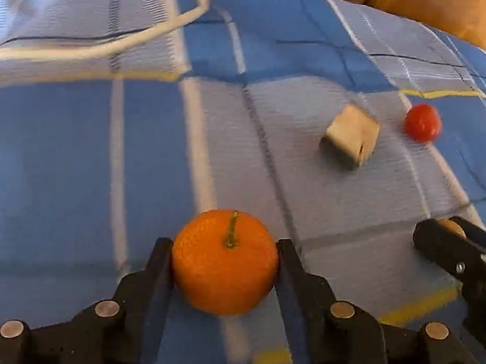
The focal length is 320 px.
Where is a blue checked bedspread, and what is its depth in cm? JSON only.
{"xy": [41, 164], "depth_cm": 13.0}
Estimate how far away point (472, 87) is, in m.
0.269
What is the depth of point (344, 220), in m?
0.153
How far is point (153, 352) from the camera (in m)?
0.074
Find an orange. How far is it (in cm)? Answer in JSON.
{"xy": [221, 280], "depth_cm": 9.4}
